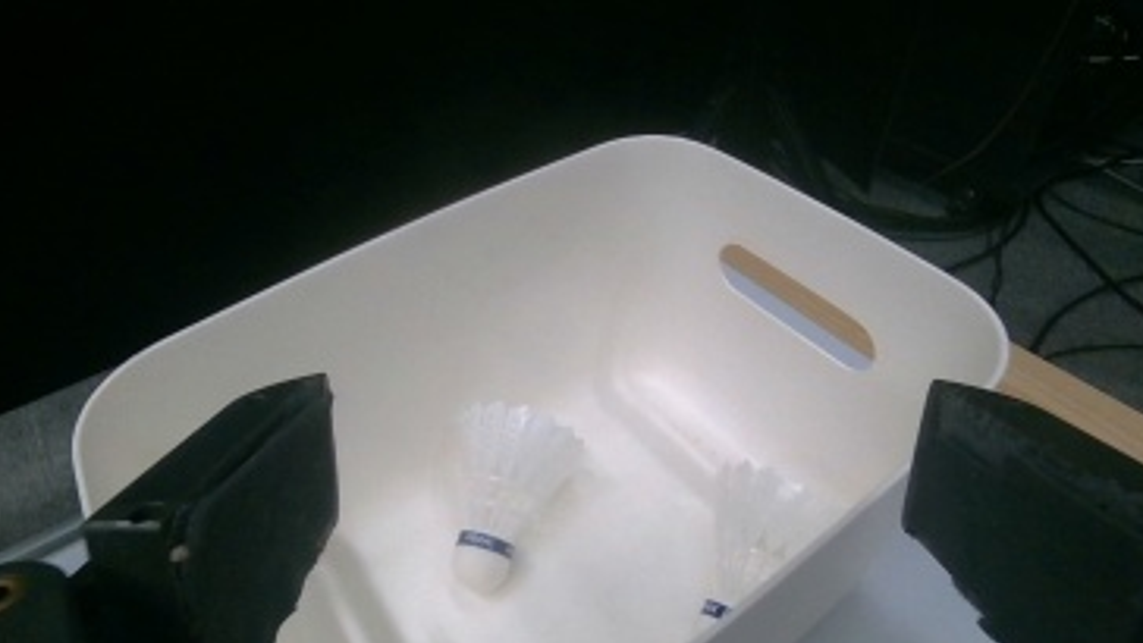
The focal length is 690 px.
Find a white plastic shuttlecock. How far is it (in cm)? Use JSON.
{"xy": [516, 446], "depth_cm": 36.7}
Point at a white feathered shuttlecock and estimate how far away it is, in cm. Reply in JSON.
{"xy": [761, 503], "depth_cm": 31.6}
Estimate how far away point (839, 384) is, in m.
0.279
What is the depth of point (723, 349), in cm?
32.9
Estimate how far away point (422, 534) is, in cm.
34.1
